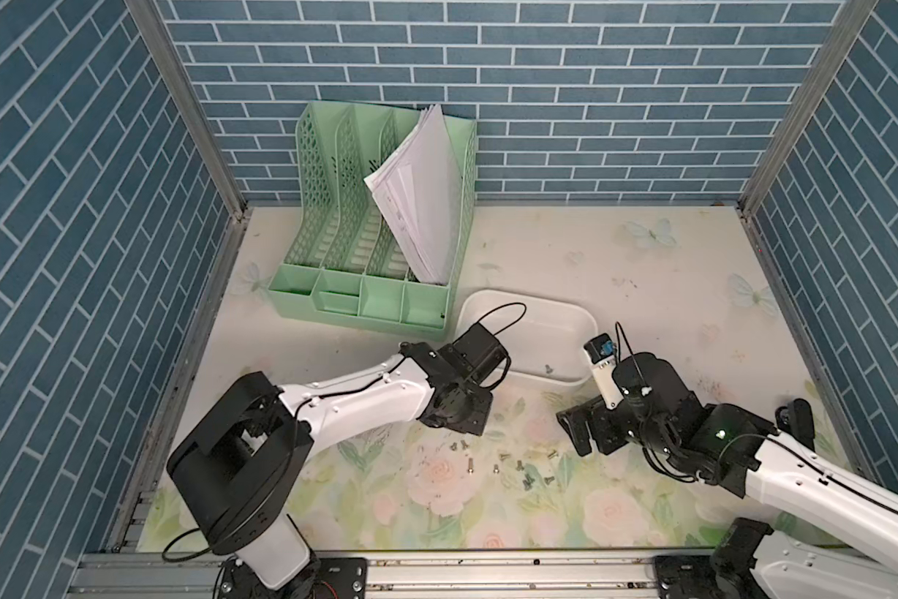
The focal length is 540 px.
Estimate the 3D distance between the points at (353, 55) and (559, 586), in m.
0.929
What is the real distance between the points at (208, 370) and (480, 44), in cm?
77.7
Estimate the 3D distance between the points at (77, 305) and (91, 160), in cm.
21.2
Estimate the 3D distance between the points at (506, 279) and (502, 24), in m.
0.479
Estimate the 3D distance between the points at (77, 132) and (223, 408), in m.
0.542
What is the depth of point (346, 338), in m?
1.002
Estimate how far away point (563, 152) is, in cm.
115.8
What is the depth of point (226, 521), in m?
0.436
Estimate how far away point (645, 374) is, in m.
0.609
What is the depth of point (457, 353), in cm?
70.1
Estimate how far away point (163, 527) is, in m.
0.805
